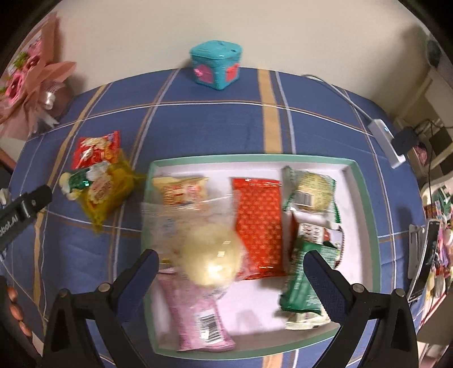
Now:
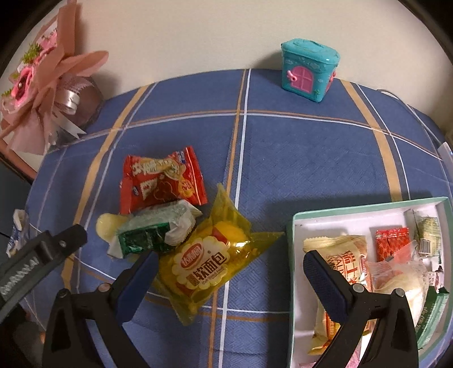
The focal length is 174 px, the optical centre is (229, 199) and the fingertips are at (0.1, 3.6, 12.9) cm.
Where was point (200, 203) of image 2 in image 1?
[115, 162]
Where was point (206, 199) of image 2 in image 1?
[119, 160]
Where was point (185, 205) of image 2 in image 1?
[105, 162]
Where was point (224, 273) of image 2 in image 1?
[111, 194]
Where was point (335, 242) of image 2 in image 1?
[180, 180]
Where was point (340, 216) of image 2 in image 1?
[194, 166]
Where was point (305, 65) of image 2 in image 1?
[204, 63]
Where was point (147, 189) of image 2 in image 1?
[86, 155]
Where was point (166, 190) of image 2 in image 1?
[98, 156]
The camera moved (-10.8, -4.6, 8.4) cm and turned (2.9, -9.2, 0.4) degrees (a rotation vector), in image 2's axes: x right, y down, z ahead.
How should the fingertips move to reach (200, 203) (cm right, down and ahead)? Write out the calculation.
Same point in image 1: (115, 162)
Lens distortion: too large to triangulate
Depth: about 16.1 cm
Right of the camera = (x - centre x) * depth / focal length = (200 - 229) * 16.1 / 174 = -2.7 cm
Down from the camera = (y - centre y) * depth / focal length = (203 - 199) * 16.1 / 174 = 0.4 cm
From the fingertips = (right, down, depth) - fingertips = (-2.7, 0.4, 16.1) - (0.1, 3.6, 12.9) = (-2.8, -3.2, 3.2) cm
Would closing now pinch that exact spot? no
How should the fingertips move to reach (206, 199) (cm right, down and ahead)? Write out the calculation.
Same point in image 1: (119, 160)
Lens distortion: too large to triangulate
Depth: about 16.4 cm
Right of the camera = (x - centre x) * depth / focal length = (206 - 229) * 16.4 / 174 = -2.2 cm
Down from the camera = (y - centre y) * depth / focal length = (199 - 199) * 16.4 / 174 = 0.0 cm
From the fingertips = (right, down, depth) - fingertips = (-2.2, 0.0, 16.4) - (0.1, 3.6, 12.9) = (-2.3, -3.6, 3.5) cm
Would closing now pinch that exact spot? no
